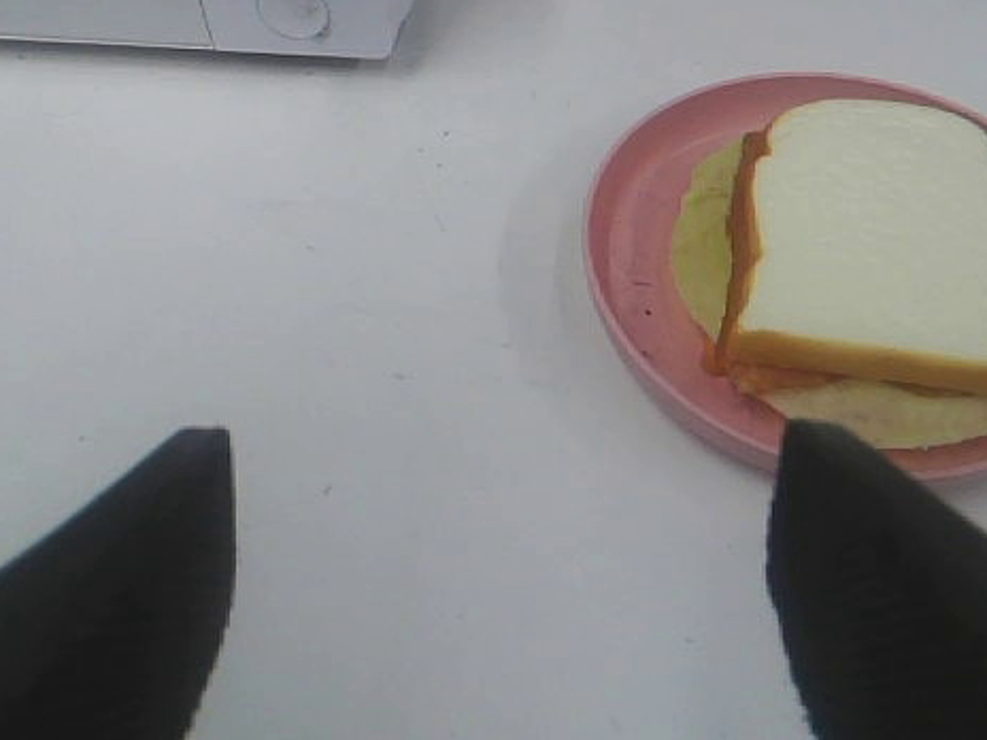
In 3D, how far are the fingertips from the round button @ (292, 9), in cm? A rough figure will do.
About 43cm
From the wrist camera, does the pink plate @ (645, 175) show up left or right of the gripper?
Right
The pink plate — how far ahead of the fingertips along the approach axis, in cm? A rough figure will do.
About 35cm
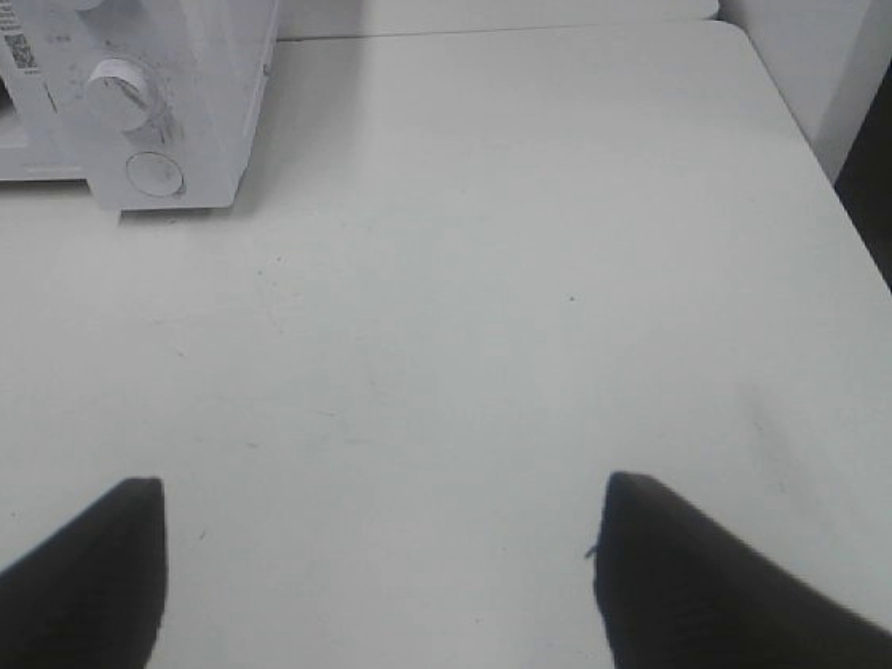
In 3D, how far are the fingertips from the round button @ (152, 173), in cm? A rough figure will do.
About 44cm
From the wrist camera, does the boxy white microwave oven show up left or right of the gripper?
Left
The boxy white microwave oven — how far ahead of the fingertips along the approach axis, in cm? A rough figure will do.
About 37cm
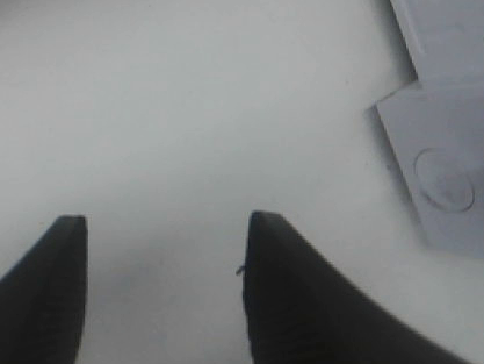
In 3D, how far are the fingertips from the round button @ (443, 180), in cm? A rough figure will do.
About 23cm
